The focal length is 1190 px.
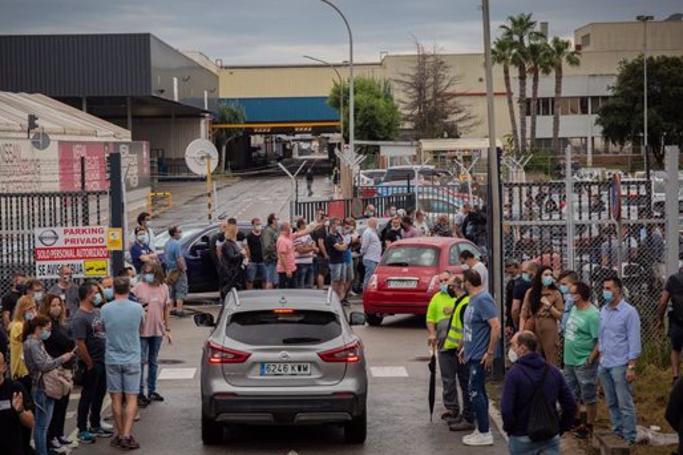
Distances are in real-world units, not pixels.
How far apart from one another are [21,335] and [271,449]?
290cm

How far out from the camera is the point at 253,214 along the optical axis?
1945 inches

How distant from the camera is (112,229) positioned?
16820mm

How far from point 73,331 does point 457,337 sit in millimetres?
4195

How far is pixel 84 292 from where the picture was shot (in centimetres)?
1252

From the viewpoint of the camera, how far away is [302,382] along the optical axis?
1197 cm

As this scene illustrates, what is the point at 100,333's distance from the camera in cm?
1251

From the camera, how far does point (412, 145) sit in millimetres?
65177

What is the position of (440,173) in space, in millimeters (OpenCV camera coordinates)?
(4021, -2187, 48577)

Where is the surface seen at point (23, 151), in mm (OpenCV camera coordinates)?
(-9126, -2193, 33862)

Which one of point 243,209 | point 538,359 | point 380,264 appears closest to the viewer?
point 538,359

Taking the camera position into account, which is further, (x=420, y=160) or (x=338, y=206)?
(x=420, y=160)

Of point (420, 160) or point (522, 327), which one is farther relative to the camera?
point (420, 160)

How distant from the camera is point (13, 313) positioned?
43.2 feet

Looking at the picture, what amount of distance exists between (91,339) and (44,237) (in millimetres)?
4728

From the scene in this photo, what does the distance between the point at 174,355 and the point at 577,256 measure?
655 centimetres

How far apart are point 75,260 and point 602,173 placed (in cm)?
2676

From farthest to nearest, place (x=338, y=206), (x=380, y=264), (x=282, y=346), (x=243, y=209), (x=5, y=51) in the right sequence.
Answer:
(x=5, y=51) → (x=243, y=209) → (x=338, y=206) → (x=380, y=264) → (x=282, y=346)

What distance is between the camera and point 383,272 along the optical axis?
846 inches

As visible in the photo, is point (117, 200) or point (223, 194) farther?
point (223, 194)

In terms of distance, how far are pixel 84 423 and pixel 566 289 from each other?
5579 mm

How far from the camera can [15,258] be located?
1819 centimetres

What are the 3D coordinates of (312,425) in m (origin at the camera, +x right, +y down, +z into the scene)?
(-0.30, 2.09, 12.56)
